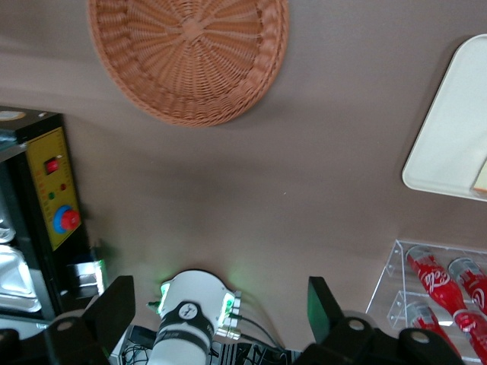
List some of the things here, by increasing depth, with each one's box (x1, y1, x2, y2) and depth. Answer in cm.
1. round wicker basket: [89, 0, 288, 126], 48.8 cm
2. white tray: [403, 34, 487, 201], 52.9 cm
3. red Coca-Cola bottle: [406, 246, 466, 316], 54.4 cm
4. red Coca-Cola bottle: [406, 302, 461, 357], 57.4 cm
5. red Coca-Cola bottle: [448, 258, 487, 315], 60.8 cm
6. clear acrylic organizer: [367, 240, 487, 365], 68.1 cm

